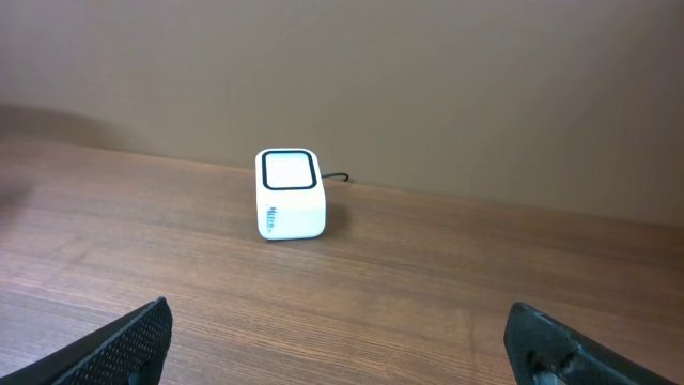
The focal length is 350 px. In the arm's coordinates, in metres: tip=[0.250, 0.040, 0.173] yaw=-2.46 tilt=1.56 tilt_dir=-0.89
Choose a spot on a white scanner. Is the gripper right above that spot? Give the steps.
White scanner: pixel (291, 193)
Going straight down, the gripper lands: below the picture
Error right in the picture ≈ -0.056 m
Error up in the picture ≈ 0.334 m
Picture right, in the arm's axes = (cos(yaw), sin(yaw)) = (cos(-2.46), sin(-2.46)) = (-0.777, -0.630)
Picture up, in the arm's axes = (-sin(yaw), cos(yaw)) = (0.630, -0.777)
Move = error right · picture right + error up · picture up = -0.056 · (-0.777, -0.630) + 0.334 · (0.630, -0.777) = (0.254, -0.224) m
New position = tip + move = (0.250, 0.040) + (0.254, -0.224) = (0.504, -0.184) m
Distance to move = √(0.254² + (-0.224)²) = 0.339 m
Lined up (within 0.02 m)? 0.339 ≥ 0.02, so no
